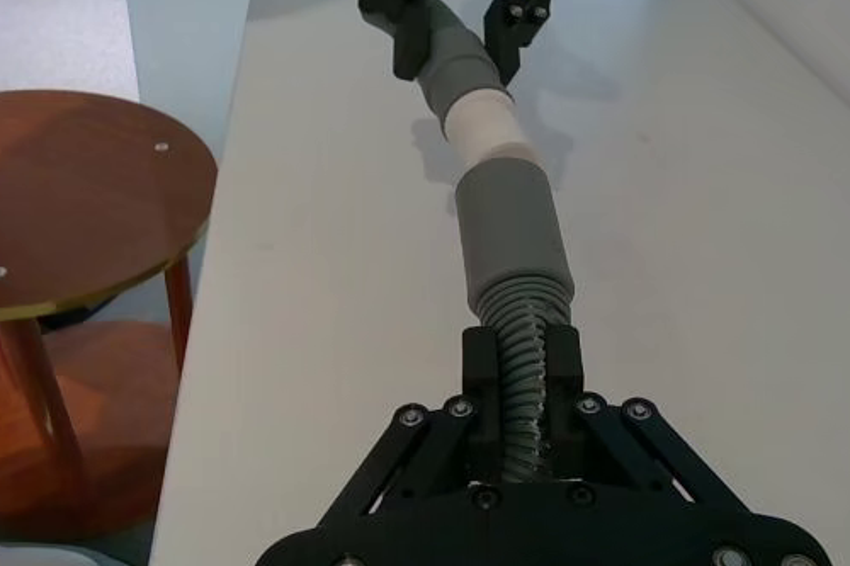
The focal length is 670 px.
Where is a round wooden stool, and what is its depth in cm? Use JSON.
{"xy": [80, 191], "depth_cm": 82.5}
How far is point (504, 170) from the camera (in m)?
0.207
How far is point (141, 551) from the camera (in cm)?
105.0
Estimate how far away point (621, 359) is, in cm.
31.6
